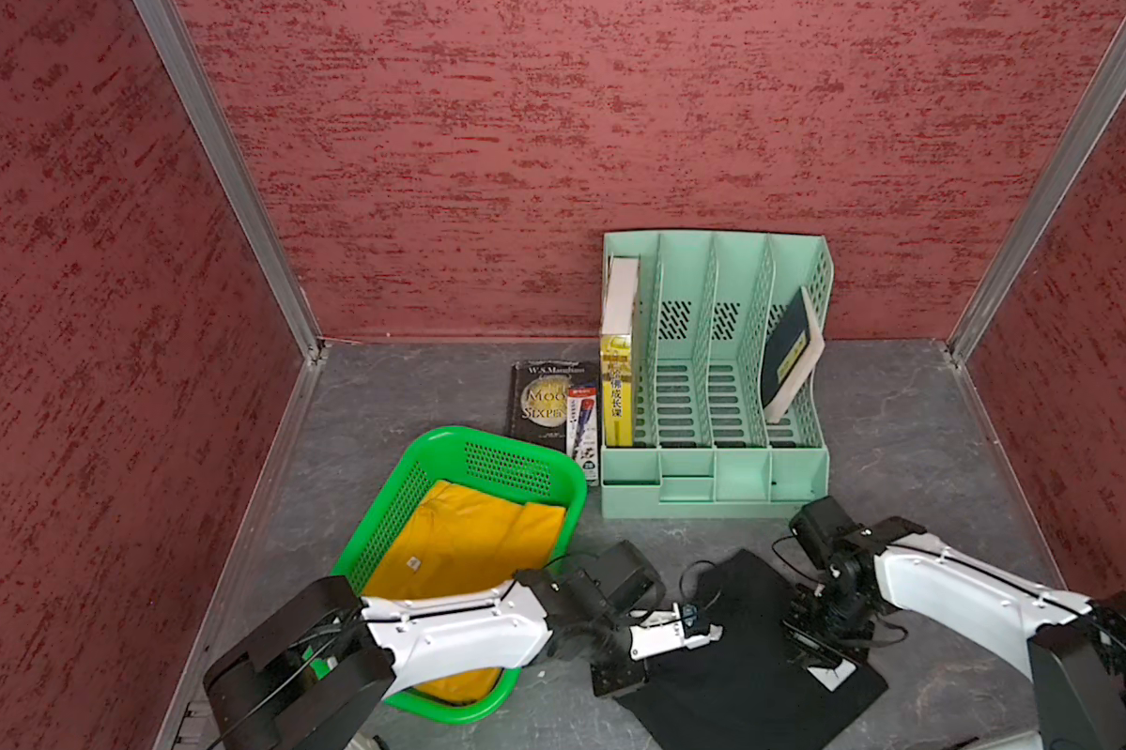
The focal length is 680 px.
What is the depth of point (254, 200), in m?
1.025
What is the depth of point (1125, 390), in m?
0.884
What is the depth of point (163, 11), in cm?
81.5
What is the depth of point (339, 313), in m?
1.223
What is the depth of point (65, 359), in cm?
70.0
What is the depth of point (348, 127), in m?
0.954
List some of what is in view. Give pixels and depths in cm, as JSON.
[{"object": "dark green notebook", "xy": [794, 343], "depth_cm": 102.8}, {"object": "yellow book", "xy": [617, 332], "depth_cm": 86.7}, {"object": "pencil box", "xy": [582, 405], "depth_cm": 109.4}, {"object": "black moon book", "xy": [539, 387], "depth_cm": 113.9}]
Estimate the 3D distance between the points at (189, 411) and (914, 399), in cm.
111.3
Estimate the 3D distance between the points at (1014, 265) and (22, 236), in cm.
131.1
